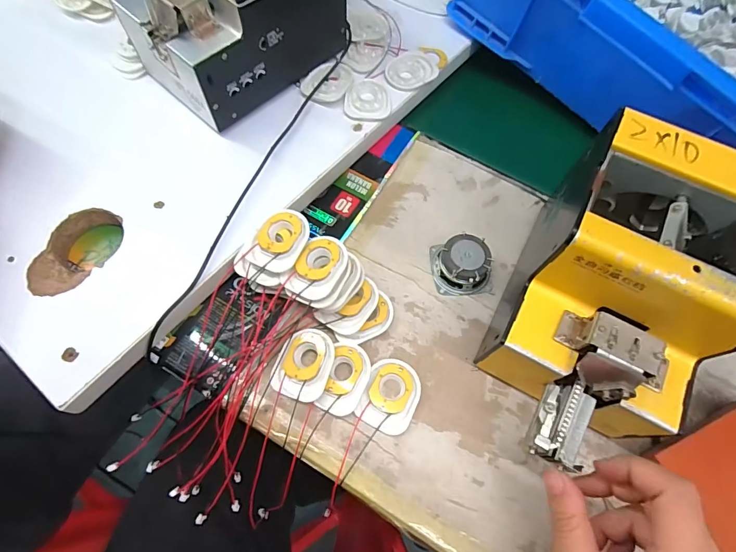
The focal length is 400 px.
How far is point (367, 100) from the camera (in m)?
0.432
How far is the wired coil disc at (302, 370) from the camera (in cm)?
33.5
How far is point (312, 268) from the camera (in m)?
0.332
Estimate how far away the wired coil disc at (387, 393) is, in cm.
33.4
